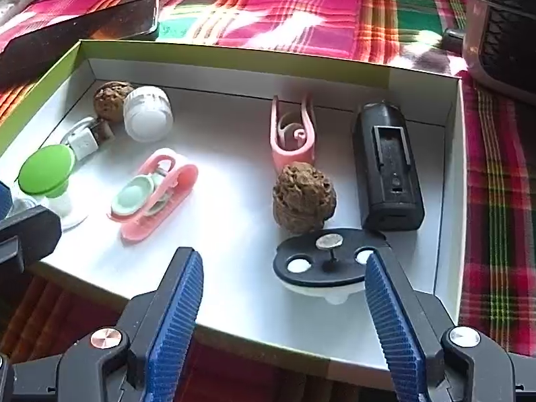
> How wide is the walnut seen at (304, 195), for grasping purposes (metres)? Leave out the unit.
0.03
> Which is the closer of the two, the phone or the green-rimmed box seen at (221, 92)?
green-rimmed box
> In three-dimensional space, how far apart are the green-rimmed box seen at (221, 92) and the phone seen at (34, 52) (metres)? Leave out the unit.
0.19
